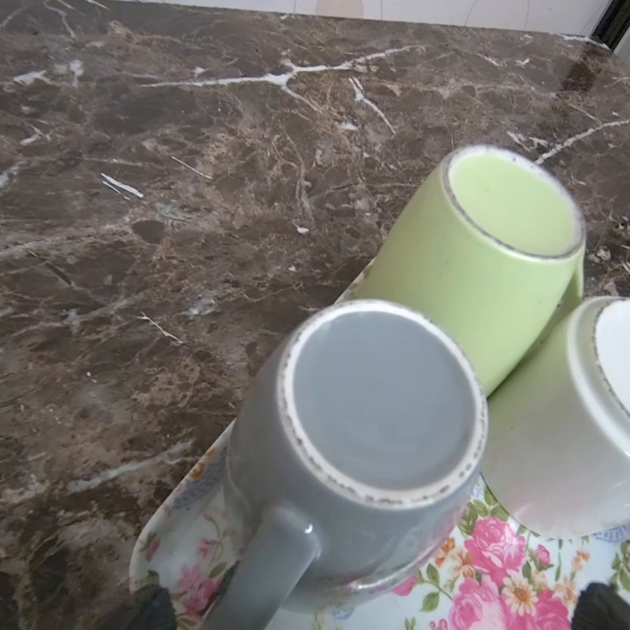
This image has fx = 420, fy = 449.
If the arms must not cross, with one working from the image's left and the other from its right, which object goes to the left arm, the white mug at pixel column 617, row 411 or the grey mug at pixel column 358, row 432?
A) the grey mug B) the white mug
A
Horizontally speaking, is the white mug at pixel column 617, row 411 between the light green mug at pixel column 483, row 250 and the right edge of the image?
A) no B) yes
B
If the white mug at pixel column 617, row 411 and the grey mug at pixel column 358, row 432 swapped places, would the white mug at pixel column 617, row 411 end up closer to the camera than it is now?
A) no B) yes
B
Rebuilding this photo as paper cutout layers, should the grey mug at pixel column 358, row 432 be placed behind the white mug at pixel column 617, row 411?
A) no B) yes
A
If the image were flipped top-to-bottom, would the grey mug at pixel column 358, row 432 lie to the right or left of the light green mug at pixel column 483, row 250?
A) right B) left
B
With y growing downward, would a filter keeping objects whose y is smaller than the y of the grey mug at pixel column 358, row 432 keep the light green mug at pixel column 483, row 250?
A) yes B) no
A
